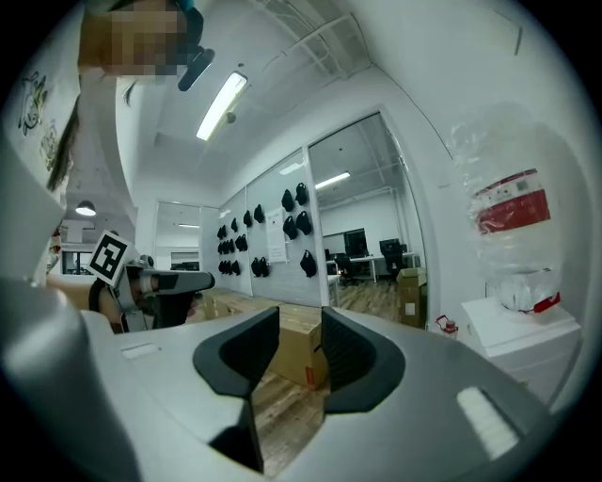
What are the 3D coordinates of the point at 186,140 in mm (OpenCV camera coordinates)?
(-2066, -1775, 1901)

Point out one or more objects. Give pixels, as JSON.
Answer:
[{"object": "dispenser", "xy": [523, 329]}]

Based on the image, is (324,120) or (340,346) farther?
(324,120)

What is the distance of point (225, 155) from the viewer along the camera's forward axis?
8.530 ft

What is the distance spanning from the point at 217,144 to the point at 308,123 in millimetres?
1885

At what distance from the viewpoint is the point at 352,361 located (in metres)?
0.065

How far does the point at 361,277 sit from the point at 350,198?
106.47 inches

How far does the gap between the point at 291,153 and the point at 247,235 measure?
1359 mm

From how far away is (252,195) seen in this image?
7.073 ft

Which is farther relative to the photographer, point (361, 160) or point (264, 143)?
point (361, 160)

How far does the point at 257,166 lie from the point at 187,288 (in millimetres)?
2379

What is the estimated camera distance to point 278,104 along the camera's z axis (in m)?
1.641

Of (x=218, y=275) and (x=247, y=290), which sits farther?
(x=218, y=275)

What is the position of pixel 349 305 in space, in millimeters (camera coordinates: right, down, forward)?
(953, 1298, 2497)

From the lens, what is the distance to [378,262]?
3855mm

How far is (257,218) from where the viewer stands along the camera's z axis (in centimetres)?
195.6

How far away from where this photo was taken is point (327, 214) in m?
5.227

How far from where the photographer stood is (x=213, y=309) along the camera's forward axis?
77.19 inches
